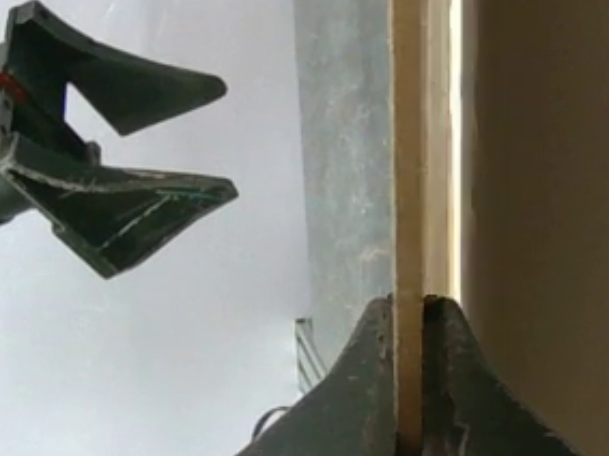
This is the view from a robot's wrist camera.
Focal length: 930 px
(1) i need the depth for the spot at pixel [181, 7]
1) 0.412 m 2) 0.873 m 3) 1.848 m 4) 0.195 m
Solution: 2)
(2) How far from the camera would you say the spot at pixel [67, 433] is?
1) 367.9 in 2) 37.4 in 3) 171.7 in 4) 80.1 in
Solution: 2)
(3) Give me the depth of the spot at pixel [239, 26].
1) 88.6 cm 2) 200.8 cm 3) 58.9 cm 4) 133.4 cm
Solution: 1)
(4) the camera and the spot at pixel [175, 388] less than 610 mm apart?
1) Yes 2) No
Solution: 2)
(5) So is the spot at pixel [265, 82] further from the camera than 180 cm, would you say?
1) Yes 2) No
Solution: 2)
